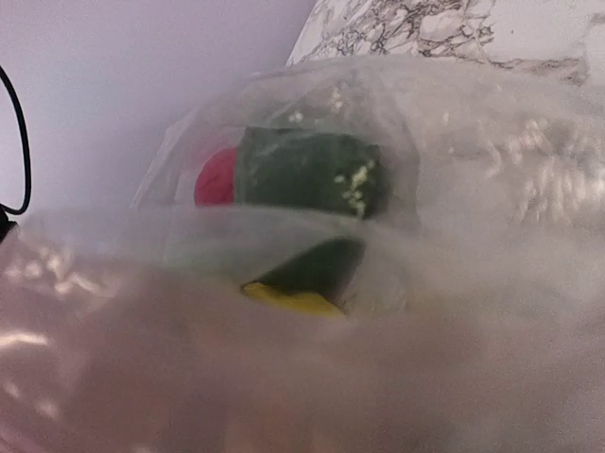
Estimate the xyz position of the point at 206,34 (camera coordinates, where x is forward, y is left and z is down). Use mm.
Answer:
(504, 159, -341)

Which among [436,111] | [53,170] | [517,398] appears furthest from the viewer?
[53,170]

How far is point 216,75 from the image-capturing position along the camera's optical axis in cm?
53.2

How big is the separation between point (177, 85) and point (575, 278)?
1.954 ft

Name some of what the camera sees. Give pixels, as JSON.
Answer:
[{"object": "dark green vegetable", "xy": [308, 175]}, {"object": "red fruit", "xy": [216, 178]}, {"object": "banana", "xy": [288, 300]}]

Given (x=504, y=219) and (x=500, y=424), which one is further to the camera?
(x=504, y=219)

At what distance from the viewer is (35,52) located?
411mm

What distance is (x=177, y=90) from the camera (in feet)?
1.706

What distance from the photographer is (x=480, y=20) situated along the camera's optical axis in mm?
115

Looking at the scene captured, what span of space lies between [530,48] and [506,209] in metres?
0.065

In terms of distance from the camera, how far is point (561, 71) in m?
0.075

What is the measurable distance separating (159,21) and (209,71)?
0.455 ft

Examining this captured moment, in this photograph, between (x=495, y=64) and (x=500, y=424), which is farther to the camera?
(x=495, y=64)

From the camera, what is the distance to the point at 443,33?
140mm

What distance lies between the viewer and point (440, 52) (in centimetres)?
14.0

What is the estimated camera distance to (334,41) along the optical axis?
0.301 m

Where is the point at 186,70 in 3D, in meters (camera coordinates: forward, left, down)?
(0.514, 0.192, -0.273)
